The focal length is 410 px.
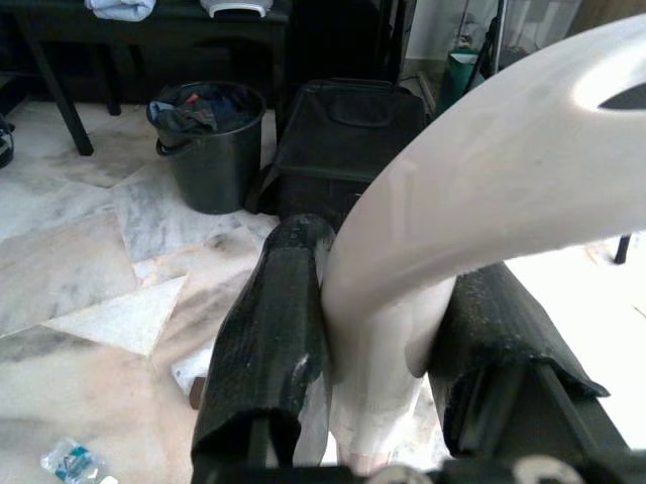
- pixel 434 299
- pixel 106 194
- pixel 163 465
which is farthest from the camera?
pixel 106 194

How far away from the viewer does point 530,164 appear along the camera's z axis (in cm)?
6.6

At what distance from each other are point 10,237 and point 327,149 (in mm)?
866

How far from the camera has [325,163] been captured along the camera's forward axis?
3.071 ft

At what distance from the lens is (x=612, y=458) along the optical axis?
0.059 meters

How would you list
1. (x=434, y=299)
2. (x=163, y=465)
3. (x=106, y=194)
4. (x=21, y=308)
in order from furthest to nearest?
(x=106, y=194), (x=21, y=308), (x=163, y=465), (x=434, y=299)

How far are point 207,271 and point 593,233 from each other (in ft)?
3.339

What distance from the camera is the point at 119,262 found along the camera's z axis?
1.029 m

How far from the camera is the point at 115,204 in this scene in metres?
1.180

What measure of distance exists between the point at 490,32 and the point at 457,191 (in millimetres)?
1166

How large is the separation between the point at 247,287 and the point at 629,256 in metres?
1.360

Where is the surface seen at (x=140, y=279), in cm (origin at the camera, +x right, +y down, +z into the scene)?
(-44.5, 10.2, 99.5)

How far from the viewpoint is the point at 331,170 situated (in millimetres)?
918

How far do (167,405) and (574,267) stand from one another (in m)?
1.050

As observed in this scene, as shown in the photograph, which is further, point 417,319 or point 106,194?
point 106,194

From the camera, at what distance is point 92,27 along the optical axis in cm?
101.4

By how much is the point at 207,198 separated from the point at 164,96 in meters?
0.279

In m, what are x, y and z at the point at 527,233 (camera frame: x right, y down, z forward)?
(0.032, -0.001, 0.063)

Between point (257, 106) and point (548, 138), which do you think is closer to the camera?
point (548, 138)

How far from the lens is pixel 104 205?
3.853ft

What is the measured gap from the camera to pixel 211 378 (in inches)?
2.50

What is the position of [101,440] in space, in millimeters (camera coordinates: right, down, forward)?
(-409, 374, 751)

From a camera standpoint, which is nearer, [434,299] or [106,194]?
[434,299]
